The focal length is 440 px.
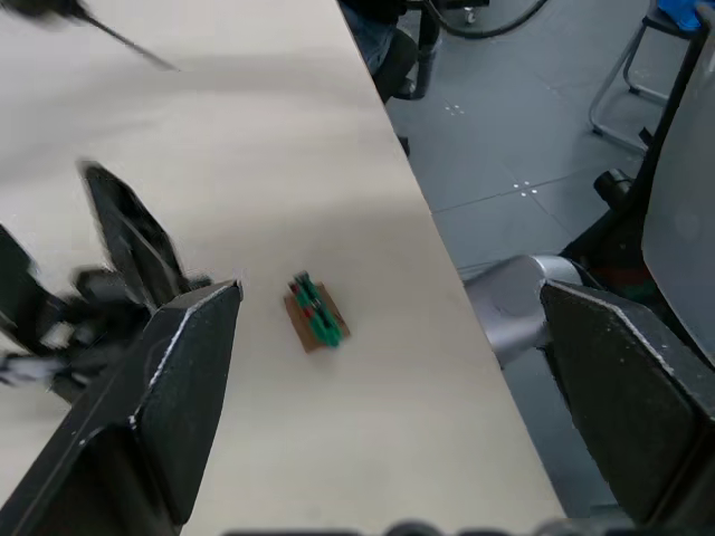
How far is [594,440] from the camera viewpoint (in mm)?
79

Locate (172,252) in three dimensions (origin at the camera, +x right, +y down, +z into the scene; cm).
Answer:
(-7.2, -0.5, 17.2)

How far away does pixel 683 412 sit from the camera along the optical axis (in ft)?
0.20

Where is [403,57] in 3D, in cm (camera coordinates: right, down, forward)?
(10.7, -45.9, 96.4)

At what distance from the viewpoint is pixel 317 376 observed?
0.24 metres

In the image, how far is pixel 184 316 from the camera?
73mm

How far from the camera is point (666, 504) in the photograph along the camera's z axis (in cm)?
6.4

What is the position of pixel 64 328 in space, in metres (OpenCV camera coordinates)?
(-0.129, 0.028, 0.193)

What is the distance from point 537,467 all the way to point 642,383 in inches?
6.61

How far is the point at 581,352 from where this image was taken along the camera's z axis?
84mm

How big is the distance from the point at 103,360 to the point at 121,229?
2.60 inches

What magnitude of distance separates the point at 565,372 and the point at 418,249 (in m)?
0.20

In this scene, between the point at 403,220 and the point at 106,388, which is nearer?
the point at 106,388

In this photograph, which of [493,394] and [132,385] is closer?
[132,385]

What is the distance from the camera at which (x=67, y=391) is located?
7.05 inches

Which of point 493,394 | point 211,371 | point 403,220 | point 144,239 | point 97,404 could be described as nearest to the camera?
point 97,404

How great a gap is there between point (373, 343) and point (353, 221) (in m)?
0.10

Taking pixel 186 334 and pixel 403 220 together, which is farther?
pixel 403 220

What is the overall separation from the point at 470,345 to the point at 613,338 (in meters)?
0.18

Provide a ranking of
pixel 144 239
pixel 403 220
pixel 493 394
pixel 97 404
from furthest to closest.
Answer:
pixel 403 220 > pixel 493 394 > pixel 144 239 > pixel 97 404

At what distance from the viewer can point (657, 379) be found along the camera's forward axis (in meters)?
0.06

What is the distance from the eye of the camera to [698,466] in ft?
0.19
